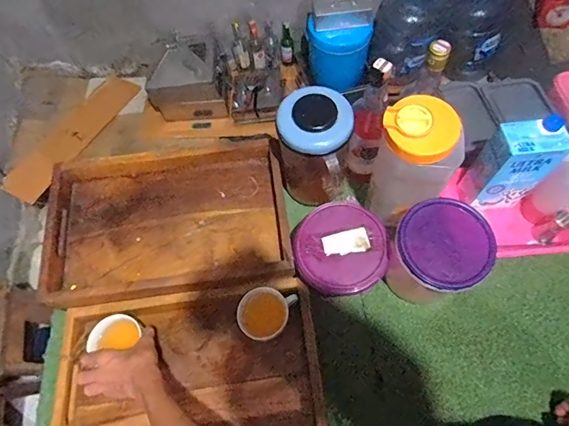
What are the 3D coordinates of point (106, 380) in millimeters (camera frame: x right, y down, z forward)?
(-239, 226, 539)

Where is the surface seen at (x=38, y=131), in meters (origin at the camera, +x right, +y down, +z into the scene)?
(-1.165, -0.390, 1.872)

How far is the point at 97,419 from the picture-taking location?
614mm

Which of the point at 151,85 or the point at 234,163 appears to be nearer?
the point at 234,163

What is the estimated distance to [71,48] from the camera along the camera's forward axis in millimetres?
1878

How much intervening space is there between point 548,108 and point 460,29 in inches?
43.91

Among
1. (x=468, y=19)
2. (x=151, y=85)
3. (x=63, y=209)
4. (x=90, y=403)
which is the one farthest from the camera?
(x=151, y=85)

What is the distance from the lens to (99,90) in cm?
200.3

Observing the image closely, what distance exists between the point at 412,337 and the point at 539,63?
141.0 centimetres

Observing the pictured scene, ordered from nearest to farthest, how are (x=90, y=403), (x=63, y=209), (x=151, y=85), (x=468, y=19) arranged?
1. (x=90, y=403)
2. (x=63, y=209)
3. (x=468, y=19)
4. (x=151, y=85)

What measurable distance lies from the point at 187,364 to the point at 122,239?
23.9 cm

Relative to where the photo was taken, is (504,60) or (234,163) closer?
(234,163)

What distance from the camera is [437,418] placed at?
60.2 centimetres

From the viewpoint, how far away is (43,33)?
180.9 cm

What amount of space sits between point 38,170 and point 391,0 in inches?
66.87

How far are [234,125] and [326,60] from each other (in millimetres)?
533

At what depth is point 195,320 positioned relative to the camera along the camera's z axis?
0.67 metres

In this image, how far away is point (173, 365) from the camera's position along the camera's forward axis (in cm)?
64.5

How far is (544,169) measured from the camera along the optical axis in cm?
61.7

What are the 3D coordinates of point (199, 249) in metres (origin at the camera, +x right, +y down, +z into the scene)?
(-0.146, 0.062, 0.675)

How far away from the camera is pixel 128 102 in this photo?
1.92 m

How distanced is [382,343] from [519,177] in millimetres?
355
